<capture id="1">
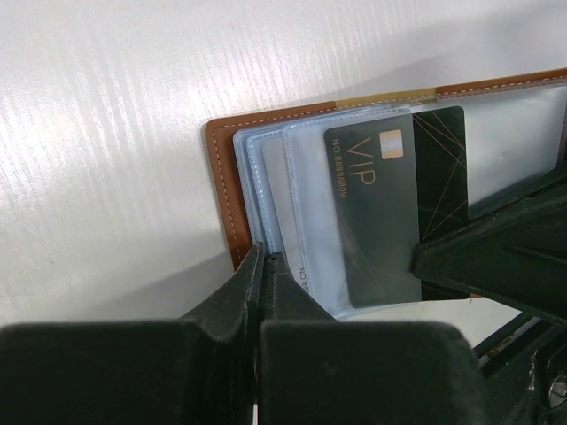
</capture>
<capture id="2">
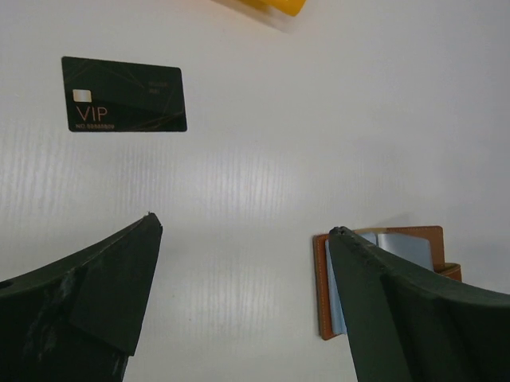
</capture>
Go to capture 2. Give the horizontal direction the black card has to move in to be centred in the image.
right
